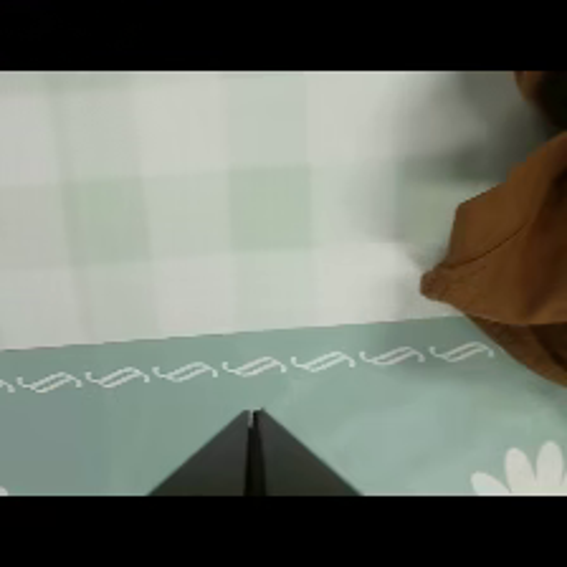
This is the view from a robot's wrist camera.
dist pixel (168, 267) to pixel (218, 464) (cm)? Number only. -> 16.9
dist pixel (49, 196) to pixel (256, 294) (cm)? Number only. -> 11.6
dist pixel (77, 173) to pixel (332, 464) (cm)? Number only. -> 20.9
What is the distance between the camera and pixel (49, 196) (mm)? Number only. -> 291
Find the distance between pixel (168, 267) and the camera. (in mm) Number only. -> 301
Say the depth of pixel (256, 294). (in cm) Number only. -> 30.6
